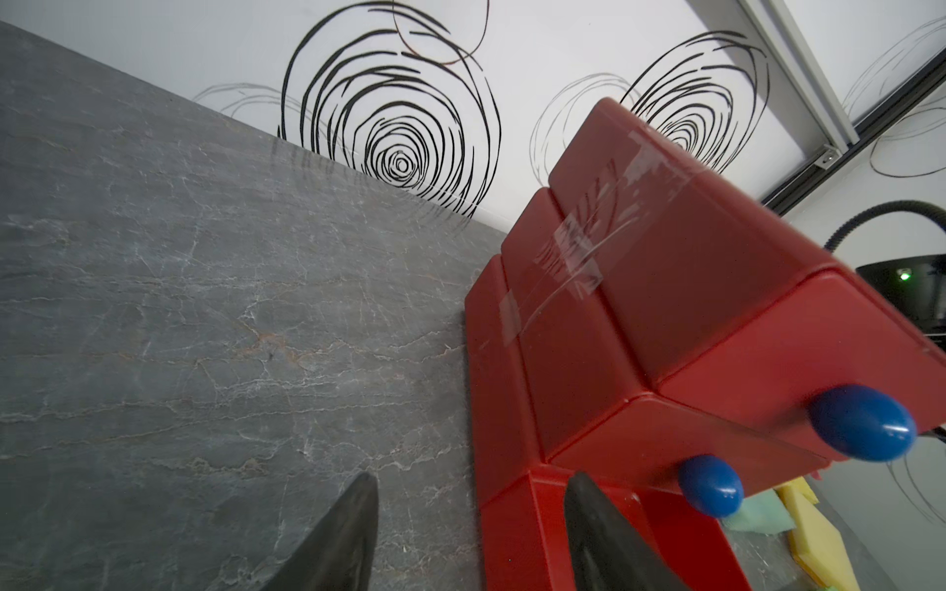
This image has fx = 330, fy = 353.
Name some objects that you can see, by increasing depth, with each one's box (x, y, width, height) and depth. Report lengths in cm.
light green cloth: [721, 489, 75, 46]; 37.6 cm
yellow sponge: [778, 486, 82, 105]; 40.5 cm

